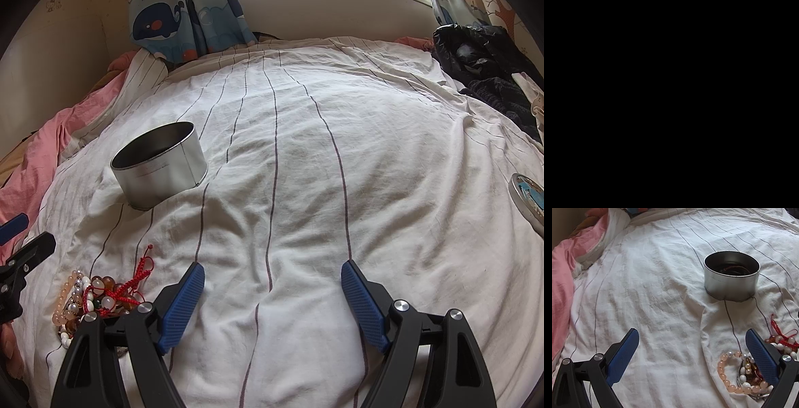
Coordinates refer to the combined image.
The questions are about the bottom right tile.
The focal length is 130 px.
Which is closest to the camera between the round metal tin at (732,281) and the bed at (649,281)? round metal tin
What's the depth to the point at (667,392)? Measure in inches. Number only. 4.7
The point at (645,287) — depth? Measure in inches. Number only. 9.2
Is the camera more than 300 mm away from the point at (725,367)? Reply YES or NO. NO
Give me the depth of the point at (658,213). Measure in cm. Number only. 61.7
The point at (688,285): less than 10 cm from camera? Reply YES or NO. NO
